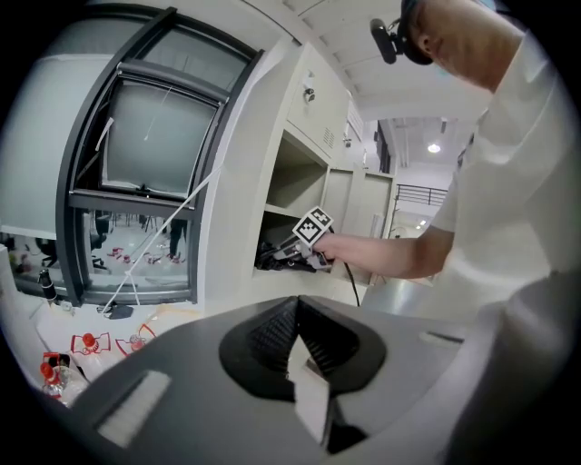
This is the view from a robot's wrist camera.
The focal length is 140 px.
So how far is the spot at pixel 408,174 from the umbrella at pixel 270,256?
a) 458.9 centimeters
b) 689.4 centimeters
b
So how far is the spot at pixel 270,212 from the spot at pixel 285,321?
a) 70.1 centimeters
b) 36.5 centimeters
a
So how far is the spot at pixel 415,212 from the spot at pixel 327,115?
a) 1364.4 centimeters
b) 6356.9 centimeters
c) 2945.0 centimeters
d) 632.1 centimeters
d
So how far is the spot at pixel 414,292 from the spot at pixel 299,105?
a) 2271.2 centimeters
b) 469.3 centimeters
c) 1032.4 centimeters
b
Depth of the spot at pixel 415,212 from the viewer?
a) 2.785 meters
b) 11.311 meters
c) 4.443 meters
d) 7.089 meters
c
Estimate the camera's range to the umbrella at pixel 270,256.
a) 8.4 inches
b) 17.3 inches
b
